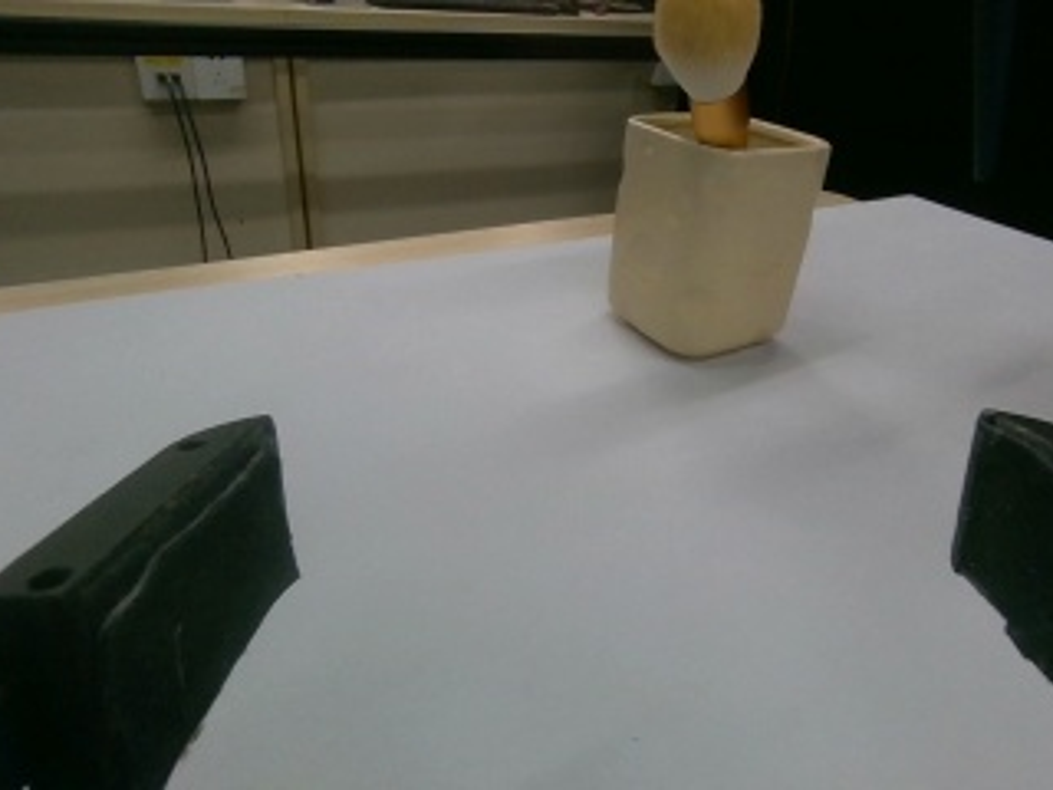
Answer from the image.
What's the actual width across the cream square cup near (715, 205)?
9.5 cm.
